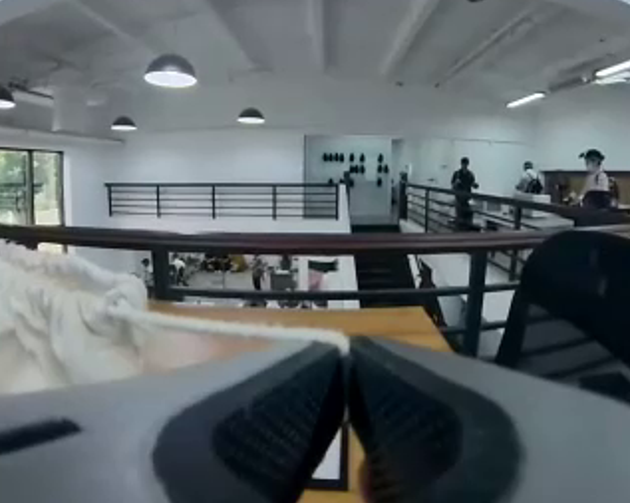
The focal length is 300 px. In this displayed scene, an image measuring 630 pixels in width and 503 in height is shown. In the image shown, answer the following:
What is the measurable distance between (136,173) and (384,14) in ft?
19.807

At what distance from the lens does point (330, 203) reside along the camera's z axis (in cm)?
636.5

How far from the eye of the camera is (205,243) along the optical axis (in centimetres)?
111.1

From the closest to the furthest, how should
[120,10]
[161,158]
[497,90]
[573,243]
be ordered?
[573,243], [120,10], [497,90], [161,158]

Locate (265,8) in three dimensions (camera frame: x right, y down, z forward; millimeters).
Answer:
(-795, -3327, 3340)

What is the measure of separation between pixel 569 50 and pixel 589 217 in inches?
144.90

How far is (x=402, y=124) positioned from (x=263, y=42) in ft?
10.361

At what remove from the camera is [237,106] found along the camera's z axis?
5.632 meters

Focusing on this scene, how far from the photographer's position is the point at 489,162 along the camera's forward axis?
5449 mm

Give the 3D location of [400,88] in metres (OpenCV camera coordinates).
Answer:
(1.733, -3.335, 5.388)

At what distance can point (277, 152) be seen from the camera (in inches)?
238.03

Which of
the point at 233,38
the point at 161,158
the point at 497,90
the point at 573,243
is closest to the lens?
the point at 573,243

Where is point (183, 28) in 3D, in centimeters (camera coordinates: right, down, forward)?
(-207.7, -320.3, 357.1)

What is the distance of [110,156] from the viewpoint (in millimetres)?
6089

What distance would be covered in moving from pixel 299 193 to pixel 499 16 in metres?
4.922

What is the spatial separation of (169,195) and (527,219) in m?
6.644

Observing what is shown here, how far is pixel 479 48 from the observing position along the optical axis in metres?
3.649

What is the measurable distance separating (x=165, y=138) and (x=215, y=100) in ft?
4.684

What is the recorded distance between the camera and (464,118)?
5372 mm

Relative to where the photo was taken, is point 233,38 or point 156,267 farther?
point 233,38

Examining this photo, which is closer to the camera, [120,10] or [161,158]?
[120,10]

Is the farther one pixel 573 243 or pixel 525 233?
pixel 525 233

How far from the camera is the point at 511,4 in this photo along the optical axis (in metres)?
2.478
